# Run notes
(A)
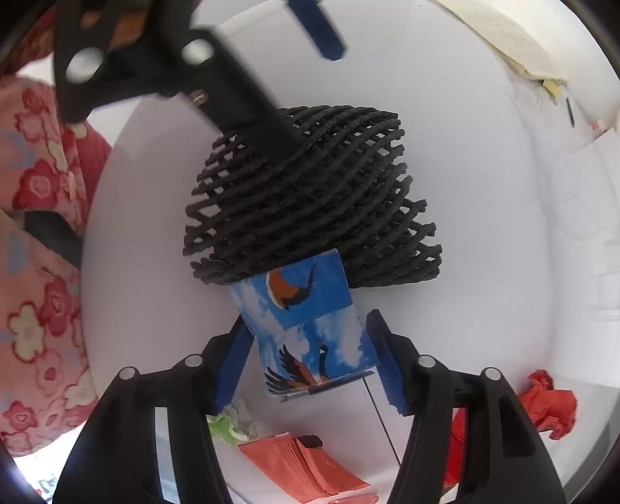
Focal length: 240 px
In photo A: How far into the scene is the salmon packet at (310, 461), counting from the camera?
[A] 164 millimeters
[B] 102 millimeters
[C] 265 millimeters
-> B
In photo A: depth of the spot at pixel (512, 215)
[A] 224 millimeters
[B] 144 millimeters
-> B
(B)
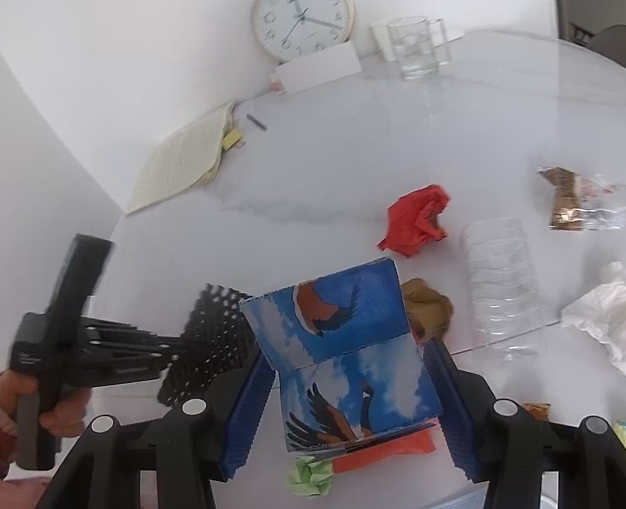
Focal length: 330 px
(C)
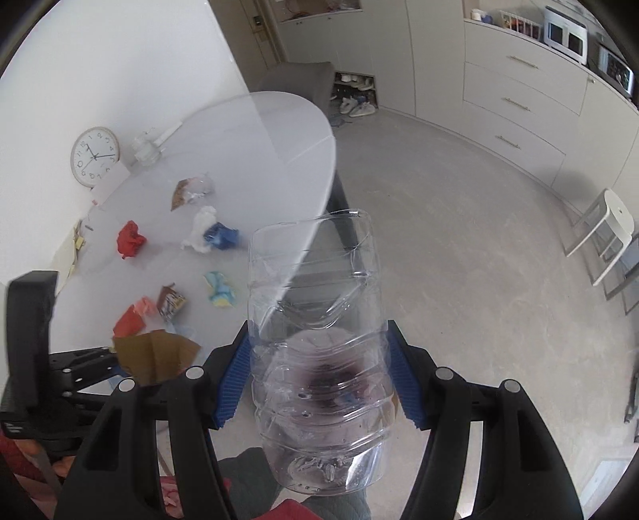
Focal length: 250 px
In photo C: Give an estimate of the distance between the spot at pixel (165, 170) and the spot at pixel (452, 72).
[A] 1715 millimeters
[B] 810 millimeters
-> A
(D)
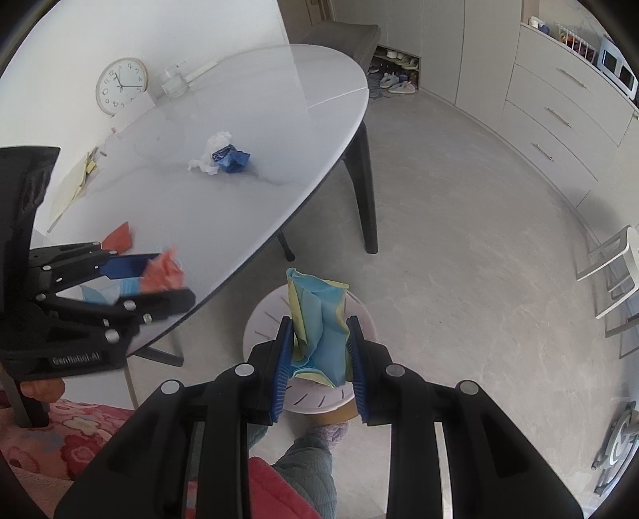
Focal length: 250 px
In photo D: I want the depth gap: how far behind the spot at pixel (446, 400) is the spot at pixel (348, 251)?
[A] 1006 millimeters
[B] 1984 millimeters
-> A
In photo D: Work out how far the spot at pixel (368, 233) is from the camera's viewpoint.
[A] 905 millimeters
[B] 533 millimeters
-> A
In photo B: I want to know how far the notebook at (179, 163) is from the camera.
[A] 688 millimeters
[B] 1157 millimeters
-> A
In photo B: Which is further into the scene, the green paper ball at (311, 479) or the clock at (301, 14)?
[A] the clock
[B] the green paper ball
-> A
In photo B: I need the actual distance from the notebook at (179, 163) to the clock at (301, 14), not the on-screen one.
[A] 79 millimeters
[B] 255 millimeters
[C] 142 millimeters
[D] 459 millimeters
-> D
